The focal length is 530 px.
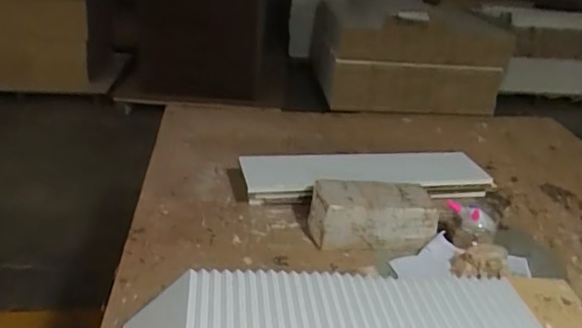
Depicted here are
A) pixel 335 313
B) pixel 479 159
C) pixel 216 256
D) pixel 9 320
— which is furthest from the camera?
pixel 9 320

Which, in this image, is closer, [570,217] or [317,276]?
[317,276]

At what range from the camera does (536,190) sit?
4.108 ft

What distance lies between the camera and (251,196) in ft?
3.613

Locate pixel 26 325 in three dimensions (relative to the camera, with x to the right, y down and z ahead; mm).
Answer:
(-904, 550, 1827)

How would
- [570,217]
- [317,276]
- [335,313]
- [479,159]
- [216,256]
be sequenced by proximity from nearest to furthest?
[335,313] < [317,276] < [216,256] < [570,217] < [479,159]

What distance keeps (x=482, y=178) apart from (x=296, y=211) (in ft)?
1.372

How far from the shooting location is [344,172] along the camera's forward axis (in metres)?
1.163

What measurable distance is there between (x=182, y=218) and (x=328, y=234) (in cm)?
28.2

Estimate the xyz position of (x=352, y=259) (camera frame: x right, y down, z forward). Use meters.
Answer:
(0.111, 0.174, 0.976)

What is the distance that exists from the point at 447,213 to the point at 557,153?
18.24 inches

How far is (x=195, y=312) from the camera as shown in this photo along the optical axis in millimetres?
652

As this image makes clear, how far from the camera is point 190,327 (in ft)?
2.075

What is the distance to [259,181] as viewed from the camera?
1254 millimetres

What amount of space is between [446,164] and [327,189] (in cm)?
37.3

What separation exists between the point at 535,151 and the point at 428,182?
0.438 meters

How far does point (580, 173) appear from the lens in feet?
4.394

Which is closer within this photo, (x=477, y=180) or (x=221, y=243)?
(x=221, y=243)

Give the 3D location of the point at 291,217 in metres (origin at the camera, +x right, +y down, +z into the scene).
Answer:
(0.001, 0.108, 1.085)

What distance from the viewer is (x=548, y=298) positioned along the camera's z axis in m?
0.813

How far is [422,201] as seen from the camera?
1.047 meters

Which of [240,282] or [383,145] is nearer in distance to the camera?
[240,282]

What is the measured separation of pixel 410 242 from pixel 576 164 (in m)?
0.631
